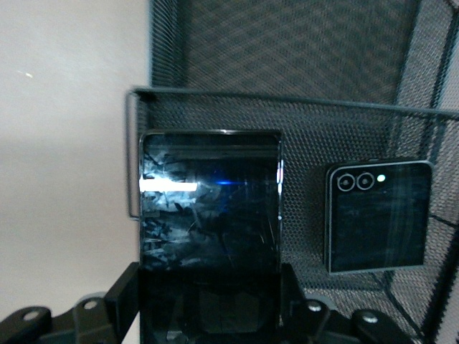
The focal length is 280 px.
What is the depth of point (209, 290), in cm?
13.7
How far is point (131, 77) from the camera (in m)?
0.297
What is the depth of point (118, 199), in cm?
33.2
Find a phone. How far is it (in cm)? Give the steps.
Pixel: (376, 200)
Endpoints: (325, 216), (427, 216)
Size in pixels = 427 - 325 = 102 px
Physical size ≈ 7.2 cm
Distance = focal length * physical size / size in pixels = 280 * 7.2 / 102 = 19.8 cm
